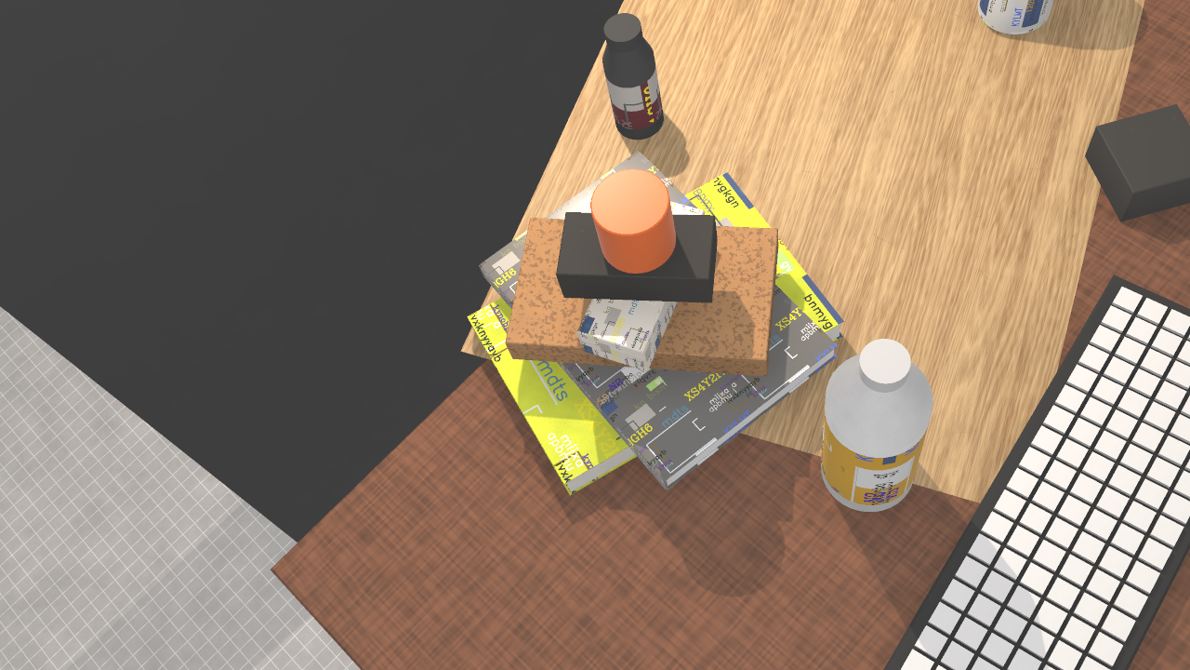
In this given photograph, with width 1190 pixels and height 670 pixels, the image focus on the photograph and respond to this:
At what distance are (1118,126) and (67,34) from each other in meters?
0.801

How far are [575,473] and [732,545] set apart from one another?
0.413 feet

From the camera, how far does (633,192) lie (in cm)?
76.9

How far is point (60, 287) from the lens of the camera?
3.231ft

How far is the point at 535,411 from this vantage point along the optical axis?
2.924 ft

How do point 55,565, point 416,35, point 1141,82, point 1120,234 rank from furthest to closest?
point 55,565, point 416,35, point 1141,82, point 1120,234

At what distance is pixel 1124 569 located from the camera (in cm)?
78.3

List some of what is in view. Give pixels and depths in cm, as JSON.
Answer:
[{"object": "bottle", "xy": [875, 426], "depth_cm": 72.4}]

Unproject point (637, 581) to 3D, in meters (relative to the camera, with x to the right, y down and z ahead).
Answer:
(0.031, 0.179, 0.847)

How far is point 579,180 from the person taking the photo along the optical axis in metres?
1.015

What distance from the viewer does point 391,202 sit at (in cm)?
124.7

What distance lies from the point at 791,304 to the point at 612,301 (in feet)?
0.472

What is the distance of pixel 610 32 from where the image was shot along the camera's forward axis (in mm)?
930

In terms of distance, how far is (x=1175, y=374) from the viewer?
83.9 centimetres

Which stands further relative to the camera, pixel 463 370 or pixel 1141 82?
pixel 463 370

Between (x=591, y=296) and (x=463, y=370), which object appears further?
(x=463, y=370)

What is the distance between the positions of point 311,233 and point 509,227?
326 millimetres

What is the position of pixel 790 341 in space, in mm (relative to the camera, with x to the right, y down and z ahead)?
(146, 5, 864)
